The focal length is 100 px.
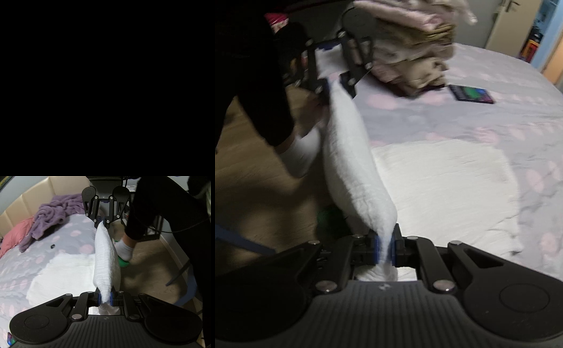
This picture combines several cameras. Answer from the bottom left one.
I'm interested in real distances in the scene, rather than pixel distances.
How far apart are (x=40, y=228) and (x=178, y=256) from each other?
1.286 m

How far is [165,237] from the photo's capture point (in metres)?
1.010

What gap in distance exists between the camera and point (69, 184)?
2.564 feet

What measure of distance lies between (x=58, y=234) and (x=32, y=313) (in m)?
0.675

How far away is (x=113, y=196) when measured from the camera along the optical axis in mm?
184

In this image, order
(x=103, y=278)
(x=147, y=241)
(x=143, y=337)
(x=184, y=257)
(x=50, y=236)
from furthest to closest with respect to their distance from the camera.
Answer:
(x=147, y=241) → (x=184, y=257) → (x=50, y=236) → (x=103, y=278) → (x=143, y=337)

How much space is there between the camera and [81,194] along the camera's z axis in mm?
813

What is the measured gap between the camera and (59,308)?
6.6cm

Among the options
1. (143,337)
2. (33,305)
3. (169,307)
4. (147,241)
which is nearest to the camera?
(143,337)

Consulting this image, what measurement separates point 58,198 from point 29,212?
23.72 inches

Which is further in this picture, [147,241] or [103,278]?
[147,241]

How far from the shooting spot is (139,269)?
2.976 feet

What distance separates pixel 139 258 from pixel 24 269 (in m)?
1.006

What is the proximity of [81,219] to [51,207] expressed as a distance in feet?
0.976

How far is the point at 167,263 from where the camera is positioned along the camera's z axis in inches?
34.95

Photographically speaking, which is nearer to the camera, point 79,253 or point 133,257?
point 79,253

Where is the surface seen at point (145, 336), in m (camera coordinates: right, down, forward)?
(0.022, 0.039, 0.040)

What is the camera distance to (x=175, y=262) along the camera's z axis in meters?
0.889

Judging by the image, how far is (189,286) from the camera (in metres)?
0.293

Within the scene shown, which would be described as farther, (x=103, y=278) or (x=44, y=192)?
(x=44, y=192)

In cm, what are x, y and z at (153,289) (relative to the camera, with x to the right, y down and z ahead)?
(40.9, 21.0, 75.8)

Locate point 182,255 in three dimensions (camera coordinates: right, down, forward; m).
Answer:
(0.764, -0.092, 0.770)

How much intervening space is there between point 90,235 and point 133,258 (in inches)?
23.95
